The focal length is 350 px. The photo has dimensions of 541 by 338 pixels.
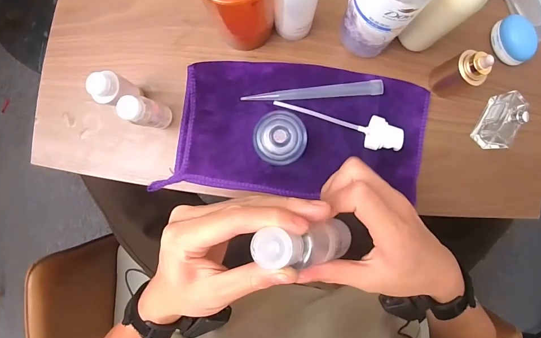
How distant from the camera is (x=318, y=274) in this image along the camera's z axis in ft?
0.885

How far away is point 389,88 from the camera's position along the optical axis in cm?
38.4

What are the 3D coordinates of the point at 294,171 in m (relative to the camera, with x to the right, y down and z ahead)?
(0.027, 0.003, 0.394)

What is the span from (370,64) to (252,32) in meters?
0.150

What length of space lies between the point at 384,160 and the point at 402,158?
23 mm

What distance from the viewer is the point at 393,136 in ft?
1.190

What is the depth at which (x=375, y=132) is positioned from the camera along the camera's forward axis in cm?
36.7

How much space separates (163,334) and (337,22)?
1.276ft

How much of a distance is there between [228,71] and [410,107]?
219 millimetres

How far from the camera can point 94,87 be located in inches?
11.77

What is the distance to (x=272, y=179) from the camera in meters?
0.392

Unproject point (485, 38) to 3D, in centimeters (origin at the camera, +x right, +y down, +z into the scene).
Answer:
(29.3, -16.5, 37.7)

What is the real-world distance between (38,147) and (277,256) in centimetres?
38.3

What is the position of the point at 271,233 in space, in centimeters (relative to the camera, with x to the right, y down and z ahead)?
(0.1, 4.0, 21.3)

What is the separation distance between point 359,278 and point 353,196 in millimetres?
77

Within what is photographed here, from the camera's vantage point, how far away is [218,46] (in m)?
0.390

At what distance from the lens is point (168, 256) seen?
0.235 meters

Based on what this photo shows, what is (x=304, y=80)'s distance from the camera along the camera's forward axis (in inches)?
14.99
